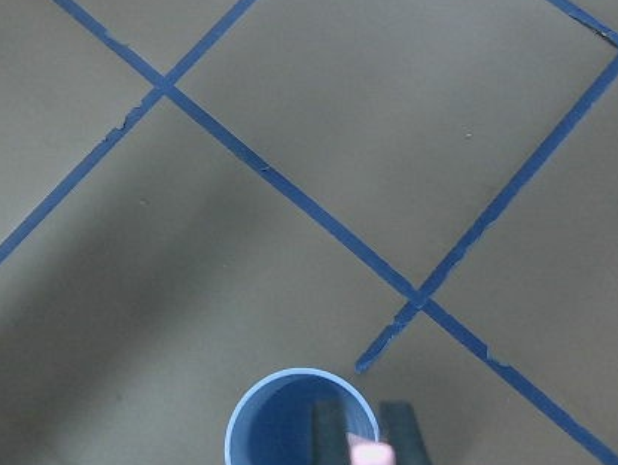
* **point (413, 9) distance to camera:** 509 millimetres.
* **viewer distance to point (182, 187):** 493 millimetres.
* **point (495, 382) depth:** 457 millimetres.
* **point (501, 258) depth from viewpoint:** 472 millimetres.
